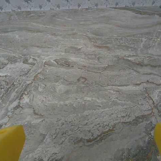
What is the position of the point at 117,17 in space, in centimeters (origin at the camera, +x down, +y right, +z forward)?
(-16.4, 9.6, 33.3)

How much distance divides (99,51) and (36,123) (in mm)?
165

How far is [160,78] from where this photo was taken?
20.0 cm

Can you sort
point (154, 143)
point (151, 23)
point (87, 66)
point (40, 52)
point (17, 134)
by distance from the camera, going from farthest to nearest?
point (151, 23) > point (40, 52) > point (87, 66) > point (154, 143) > point (17, 134)

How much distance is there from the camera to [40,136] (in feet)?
0.513

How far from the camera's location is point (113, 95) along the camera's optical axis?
18.6 centimetres

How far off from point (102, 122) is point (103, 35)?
0.194m

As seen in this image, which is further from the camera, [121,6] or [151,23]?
[121,6]

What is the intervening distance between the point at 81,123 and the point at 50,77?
0.092 meters

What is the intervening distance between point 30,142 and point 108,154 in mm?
89

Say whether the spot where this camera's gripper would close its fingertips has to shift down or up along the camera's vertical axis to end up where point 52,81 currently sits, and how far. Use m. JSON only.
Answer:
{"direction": "up", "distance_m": 0.034}

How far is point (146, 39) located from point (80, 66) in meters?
0.159

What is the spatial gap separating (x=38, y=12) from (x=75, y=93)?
0.950 feet

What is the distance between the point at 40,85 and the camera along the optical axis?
20.5 centimetres

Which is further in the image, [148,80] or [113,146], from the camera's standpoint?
[148,80]

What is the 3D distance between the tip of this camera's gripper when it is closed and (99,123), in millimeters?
72

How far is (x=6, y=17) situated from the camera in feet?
1.160

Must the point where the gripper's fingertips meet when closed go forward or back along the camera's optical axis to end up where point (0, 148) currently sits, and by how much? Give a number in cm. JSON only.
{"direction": "back", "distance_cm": 2.0}

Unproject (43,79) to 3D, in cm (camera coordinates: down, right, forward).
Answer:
(-0.1, -5.8, 21.2)

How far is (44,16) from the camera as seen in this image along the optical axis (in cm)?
35.0

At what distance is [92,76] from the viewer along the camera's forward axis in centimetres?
21.1

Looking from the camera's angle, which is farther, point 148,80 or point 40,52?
point 40,52

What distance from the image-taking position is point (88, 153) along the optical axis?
0.464 feet

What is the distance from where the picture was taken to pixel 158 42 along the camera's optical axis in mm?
259

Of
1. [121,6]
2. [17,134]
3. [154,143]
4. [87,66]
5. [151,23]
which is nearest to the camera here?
[17,134]

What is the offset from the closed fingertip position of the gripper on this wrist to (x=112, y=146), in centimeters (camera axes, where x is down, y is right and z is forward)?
(3.8, 2.9, 5.0)

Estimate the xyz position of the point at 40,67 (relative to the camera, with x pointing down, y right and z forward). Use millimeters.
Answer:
(-22, -68, 229)
